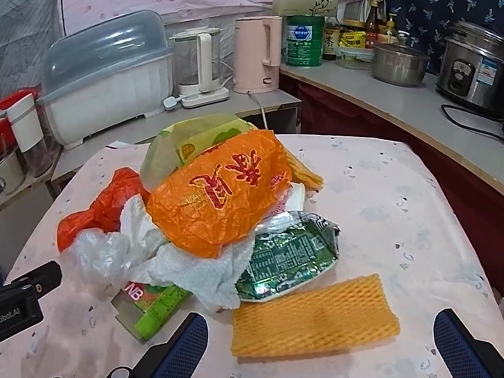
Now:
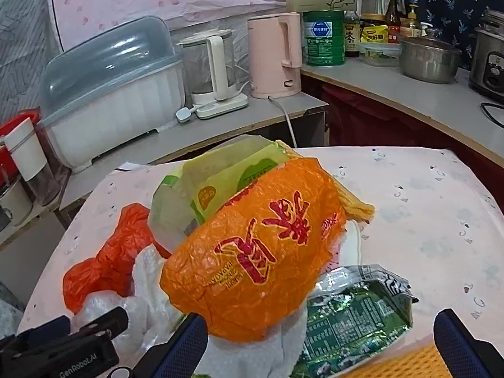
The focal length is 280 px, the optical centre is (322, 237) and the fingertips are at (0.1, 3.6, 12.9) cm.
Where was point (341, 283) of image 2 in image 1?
[284, 223]
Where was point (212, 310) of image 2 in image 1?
[182, 225]
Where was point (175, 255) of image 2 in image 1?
[160, 186]
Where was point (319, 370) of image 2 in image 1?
[261, 290]
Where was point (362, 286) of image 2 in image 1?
[300, 227]
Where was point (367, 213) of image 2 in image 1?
[315, 182]
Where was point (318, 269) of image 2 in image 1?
[265, 207]
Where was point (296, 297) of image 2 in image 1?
[246, 223]
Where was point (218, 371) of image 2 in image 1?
[181, 278]
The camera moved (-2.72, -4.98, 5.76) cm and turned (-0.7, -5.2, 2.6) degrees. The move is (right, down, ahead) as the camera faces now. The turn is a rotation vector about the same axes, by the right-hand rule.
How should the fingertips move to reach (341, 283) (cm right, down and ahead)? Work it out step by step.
Match in image 1: (284, 223)
Lens distortion: small
With the camera's turn undone = (284, 223) rotated by (0.7, 5.2, -2.6) degrees = (309, 221)
Shift in y = 221 - 283 = -62 px
Pixels from centre = 221 - 237 = -16 px
Depth = (focal length * move down - pixels from centre * move ahead) / shift = (280 * (-4.98) - (-16) * 5.76) / (-62) = (-1394.4 - (-92.16)) / (-62) = -1302.24 / (-62) = 21.0 cm
Right of the camera = (x - centre x) * depth / focal length = (341 - 322) * 21.0 / 280 = 1.4 cm
Down from the camera = (y - centre y) * depth / focal length = (283 - 237) * 21.0 / 280 = 3.5 cm
Offset = (right, down, depth) - fingertips = (1.4, 3.5, 21.0) - (0.1, 3.6, 12.9) = (1.3, -0.1, 8.1) cm
Between the fingers? no
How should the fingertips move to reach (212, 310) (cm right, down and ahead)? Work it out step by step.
Match in image 1: (182, 225)
Lens distortion: too large to triangulate
Depth by eye ~ 15.0 cm
Right of the camera ~ -6.4 cm
Down from the camera ~ 4.3 cm
Offset = (right, down, depth) - fingertips = (-6.4, 4.3, 15.0) - (0.1, 3.6, 12.9) = (-6.5, 0.7, 2.1) cm
Between the fingers? no
